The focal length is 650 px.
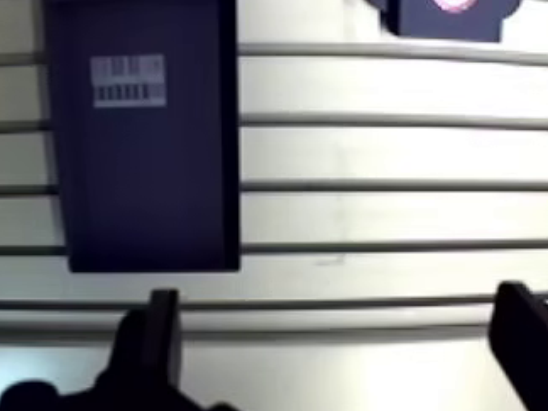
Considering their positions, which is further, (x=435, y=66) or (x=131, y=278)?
(x=131, y=278)

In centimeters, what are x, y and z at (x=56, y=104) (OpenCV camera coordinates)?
(-14.4, -6.9, 41.3)

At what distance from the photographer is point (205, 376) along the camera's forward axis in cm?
52.5

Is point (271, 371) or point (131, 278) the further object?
point (271, 371)

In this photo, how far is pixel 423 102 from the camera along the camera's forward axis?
456 mm

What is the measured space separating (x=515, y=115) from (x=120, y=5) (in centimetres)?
29.5

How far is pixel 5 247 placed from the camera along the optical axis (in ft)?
1.576

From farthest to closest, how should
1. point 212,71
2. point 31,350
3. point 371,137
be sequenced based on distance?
1. point 31,350
2. point 371,137
3. point 212,71

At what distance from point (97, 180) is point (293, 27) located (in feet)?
0.575

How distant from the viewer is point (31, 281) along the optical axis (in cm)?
48.8

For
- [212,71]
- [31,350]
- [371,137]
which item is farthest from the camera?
[31,350]

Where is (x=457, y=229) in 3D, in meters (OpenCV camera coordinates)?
(0.144, 0.018, 0.495)

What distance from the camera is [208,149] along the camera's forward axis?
45.3cm

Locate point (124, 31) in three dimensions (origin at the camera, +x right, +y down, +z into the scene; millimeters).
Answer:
(-99, -118, 417)

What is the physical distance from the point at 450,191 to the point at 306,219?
11.3cm

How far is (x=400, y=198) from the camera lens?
483 millimetres

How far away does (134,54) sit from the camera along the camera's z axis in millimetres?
424

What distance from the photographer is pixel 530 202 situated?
0.491m

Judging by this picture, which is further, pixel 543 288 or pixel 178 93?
pixel 543 288

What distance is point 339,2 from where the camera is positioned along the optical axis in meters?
0.426

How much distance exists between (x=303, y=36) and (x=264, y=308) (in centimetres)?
21.5

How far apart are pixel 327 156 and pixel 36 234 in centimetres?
22.7

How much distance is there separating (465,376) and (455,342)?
4.0cm
